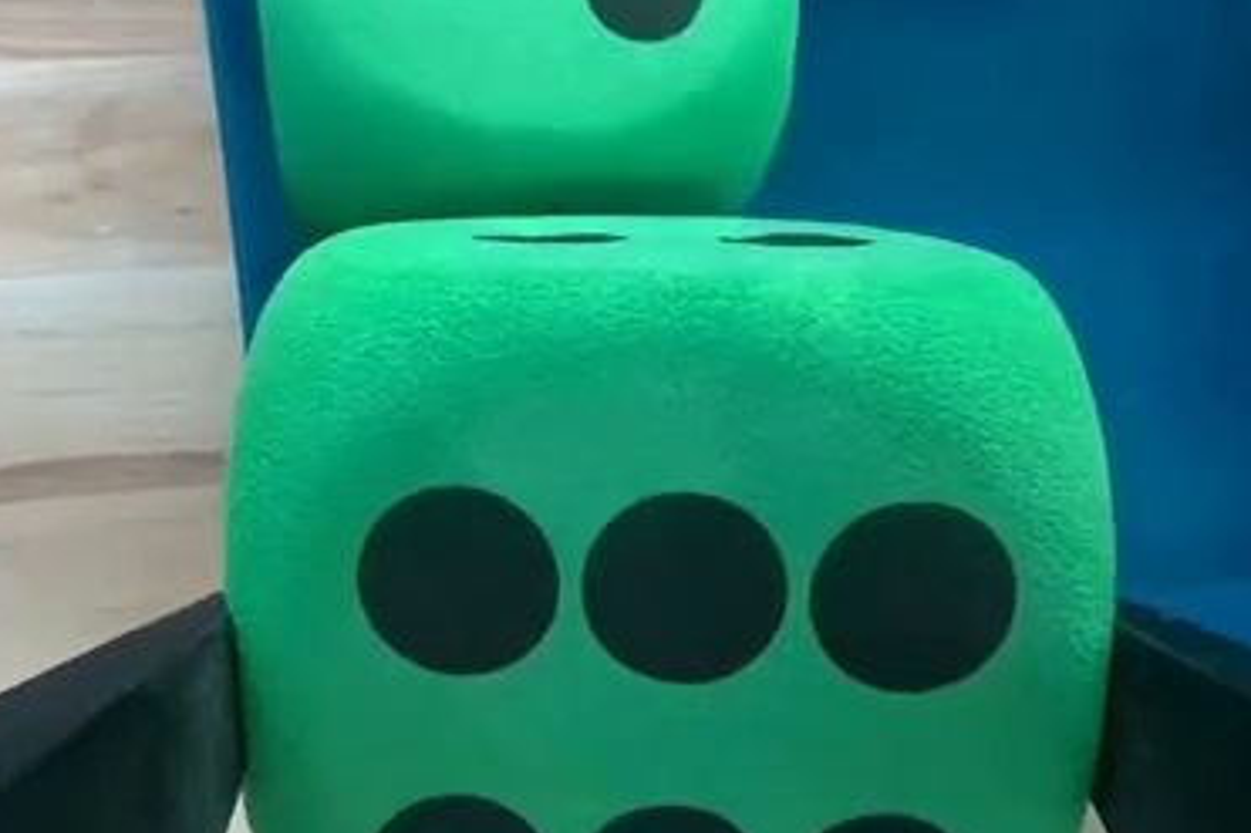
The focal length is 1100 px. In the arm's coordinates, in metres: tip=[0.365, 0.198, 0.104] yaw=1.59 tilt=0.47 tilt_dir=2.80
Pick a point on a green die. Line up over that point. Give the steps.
Green die: pixel (669, 527)
Where the gripper would land: (663, 628)
Offset right in the picture ≈ -0.005 m
Offset up in the picture ≈ 0.009 m
Picture right, in the arm's axes = (cos(yaw), sin(yaw)) = (cos(1.59), sin(1.59)) = (-0.019, 1.000)
Picture up, in the arm's axes = (-sin(yaw), cos(yaw)) = (-1.000, -0.019)
Move = offset right * picture right + offset up * picture up = -0.005 * (-0.019, 1.000) + 0.009 * (-1.000, -0.019) = (-0.009, -0.005) m
New position = tip + move = (0.365, 0.198) + (-0.009, -0.005) = (0.356, 0.193) m
Length of the move = sqrt((-0.009)^2 + (-0.005)^2) = 0.010 m
Lined up already (within 0.02 m)? 0.010 < 0.02, so yes
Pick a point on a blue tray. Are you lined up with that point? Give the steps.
Blue tray: pixel (1215, 55)
Where the gripper would land: (663, 628)
Offset right in the picture ≈ 0.164 m
Offset up in the picture ≈ 0.122 m
Picture right, in the arm's axes = (cos(yaw), sin(yaw)) = (cos(1.59), sin(1.59)) = (-0.019, 1.000)
Picture up, in the arm's axes = (-sin(yaw), cos(yaw)) = (-1.000, -0.019)
Move = offset right * picture right + offset up * picture up = 0.164 * (-0.019, 1.000) + 0.122 * (-1.000, -0.019) = (-0.125, 0.162) m
New position = tip + move = (0.365, 0.198) + (-0.125, 0.162) = (0.240, 0.360) m
Length of the move = sqrt((-0.125)^2 + 0.162^2) = 0.205 m
Lined up (within 0.02 m)? 0.205 >= 0.02, so no
